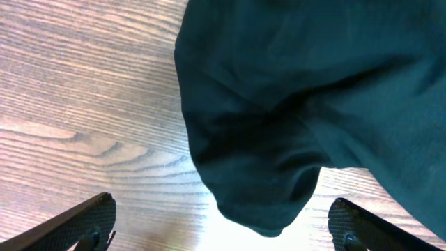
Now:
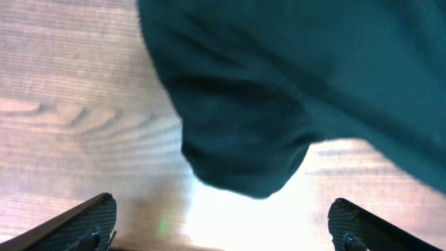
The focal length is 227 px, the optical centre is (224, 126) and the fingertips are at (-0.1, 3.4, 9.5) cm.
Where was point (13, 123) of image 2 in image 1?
[46, 148]
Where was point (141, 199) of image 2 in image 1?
[156, 233]
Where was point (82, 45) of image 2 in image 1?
[127, 87]
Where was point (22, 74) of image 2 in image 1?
[65, 105]
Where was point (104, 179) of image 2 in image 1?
[124, 209]
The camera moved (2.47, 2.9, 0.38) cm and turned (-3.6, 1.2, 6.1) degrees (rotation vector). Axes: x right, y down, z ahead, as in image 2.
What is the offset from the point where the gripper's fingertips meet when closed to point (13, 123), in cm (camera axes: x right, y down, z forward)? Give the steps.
In image 1: (46, 148)
Lens distortion: small
With the camera's turn undone = (46, 148) rotated by (3.6, -1.2, -6.1) degrees = (42, 153)
Disparity in y = 153 − 123 = 30 px
Pixels from centre = 153 − 126 = 27 px
Depth = (focal length × move down − pixels from centre × move ahead) / disparity = (227 × 2.9 − 27 × 0.38) / 30 = (658.3 − 10.26) / 30 = 648.04 / 30 = 21.6 cm
Right of the camera ≈ -20.3 cm
Down from the camera ≈ -0.2 cm
Offset = (right, down, depth) − fingertips = (-20.3, -0.2, 21.6) − (-0.1, 3.4, 9.5) = (-20.2, -3.6, 12.1) cm
Would closing now pinch that exact spot? no
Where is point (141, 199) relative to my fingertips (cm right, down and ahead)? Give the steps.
In image 1: (156, 233)
Lens distortion: small
With the camera's turn undone = (156, 233) rotated by (3.6, -1.2, -6.1) degrees = (164, 223)
Disparity in y = 223 − 199 = 24 px
Pixels from centre = 223 − 126 = 97 px
Depth = (focal length × move down − pixels from centre × move ahead) / disparity = (227 × 2.9 − 97 × 0.38) / 24 = (658.3 − 36.86) / 24 = 621.44 / 24 = 25.9 cm
Right of the camera = (x − centre x) × depth / focal length = (141 − 224) × 25.9 / 227 = -9.5 cm
Down from the camera = (y − centre y) × depth / focal length = (199 − 126) × 25.9 / 227 = 8.3 cm
Offset = (right, down, depth) − fingertips = (-9.5, 8.3, 25.9) − (-0.1, 3.4, 9.5) = (-9.4, 4.9, 16.4) cm
Would closing now pinch that exact spot? no
